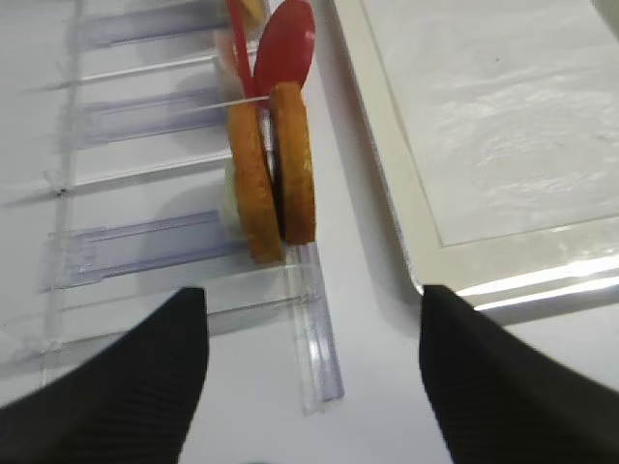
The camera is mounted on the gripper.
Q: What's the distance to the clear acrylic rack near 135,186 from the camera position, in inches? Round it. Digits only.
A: 14
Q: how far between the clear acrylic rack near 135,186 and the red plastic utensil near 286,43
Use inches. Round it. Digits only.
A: 6
